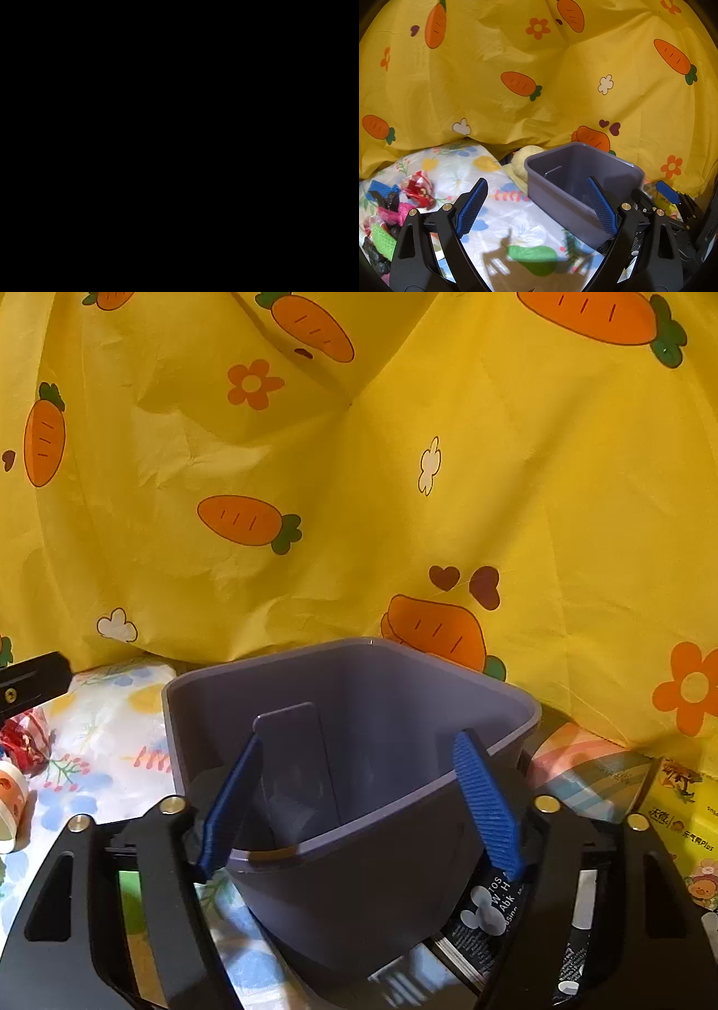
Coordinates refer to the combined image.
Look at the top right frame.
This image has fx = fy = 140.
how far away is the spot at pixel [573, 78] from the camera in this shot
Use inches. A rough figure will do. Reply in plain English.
The spot at pixel [573, 78] sits 18 inches from the camera.
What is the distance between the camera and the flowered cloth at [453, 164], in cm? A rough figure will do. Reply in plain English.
The flowered cloth at [453, 164] sits 32 centimeters from the camera.
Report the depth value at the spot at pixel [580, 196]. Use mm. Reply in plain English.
From the viewpoint of this photo, the spot at pixel [580, 196] is 421 millimeters away.
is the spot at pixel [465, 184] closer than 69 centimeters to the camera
Yes.
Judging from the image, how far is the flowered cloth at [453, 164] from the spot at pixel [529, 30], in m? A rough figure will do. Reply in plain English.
The spot at pixel [529, 30] lies at a distance from the flowered cloth at [453, 164] of about 0.47 meters.
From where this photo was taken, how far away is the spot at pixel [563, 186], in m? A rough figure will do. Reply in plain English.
In camera coordinates, the spot at pixel [563, 186] has a depth of 0.43 meters.
